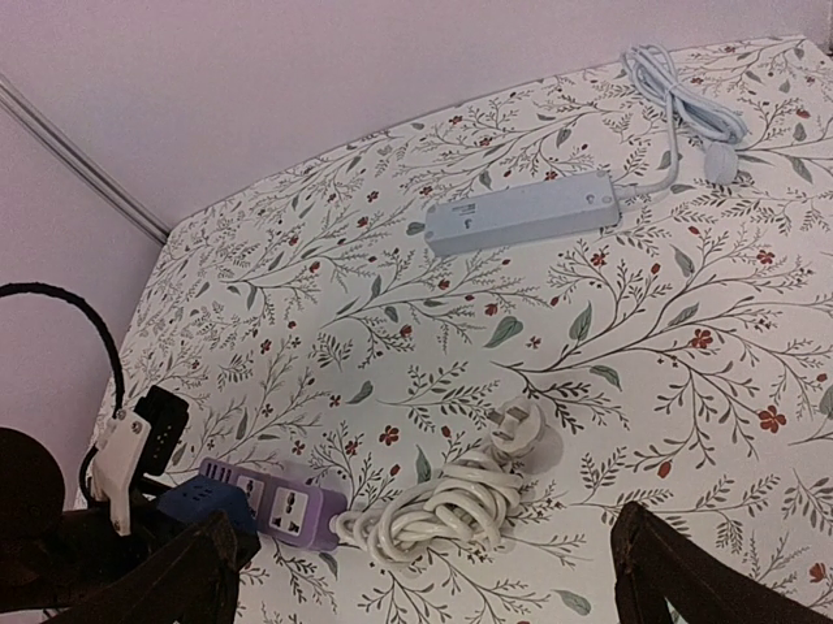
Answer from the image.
If you flipped this picture across its vertical axis, on which side of the grey power strip seen at (570,204) would the purple power strip seen at (293,512) be: right or left?
1) left
2) right
Answer: 2) right
If the grey power strip seen at (570,204) were spun around to face directly away from the purple power strip seen at (293,512), which side of the picture would it be facing, left or right?
1) right
2) left
Answer: 1) right
If your eyes travel down the frame, which of the purple power strip seen at (293,512) or the grey power strip seen at (570,204) is the final one they meet?
1) the grey power strip
2) the purple power strip
Answer: 2) the purple power strip
